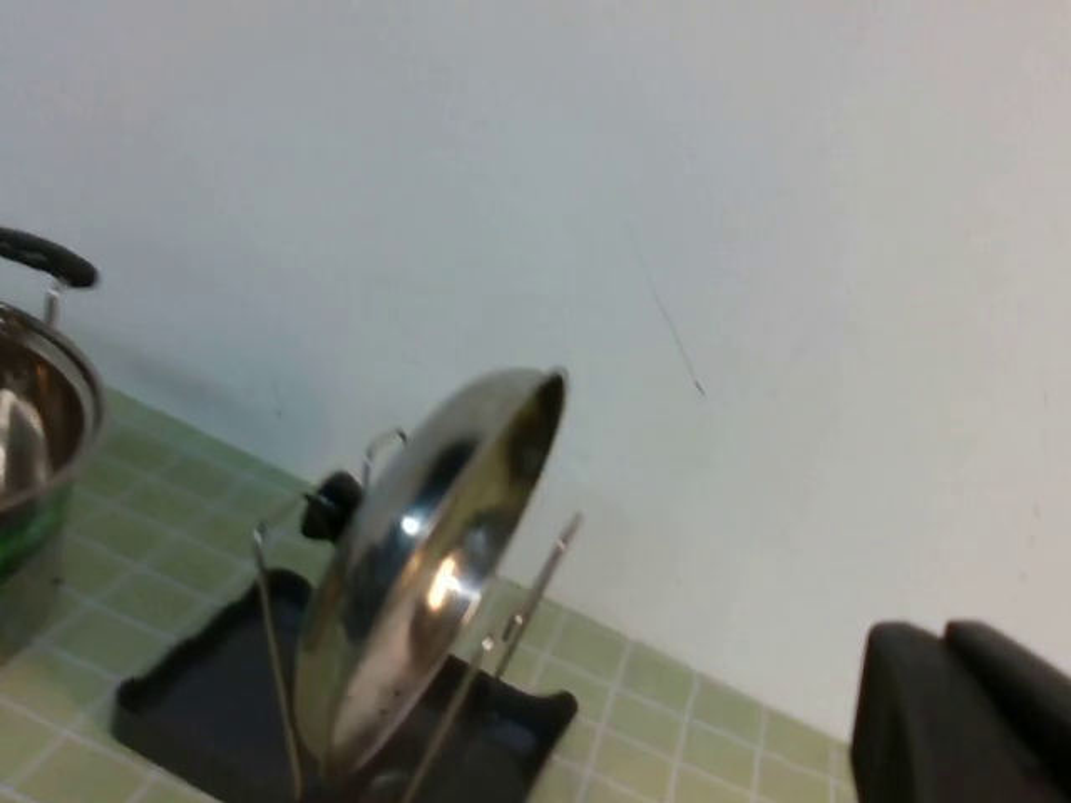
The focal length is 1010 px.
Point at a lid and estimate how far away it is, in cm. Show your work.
Location: (425, 539)
Edge pixels: (310, 750), (519, 370)
Span in pixels = √((519 − 310)² + (750 − 370)²) = 434 px
True span ≈ 17.8 cm
Distance = focal length × true span ÷ span in pixels = 1010 × 17.8 ÷ 434 = 41.4 cm
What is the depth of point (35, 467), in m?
0.557
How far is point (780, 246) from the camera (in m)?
0.552
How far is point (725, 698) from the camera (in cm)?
66.7
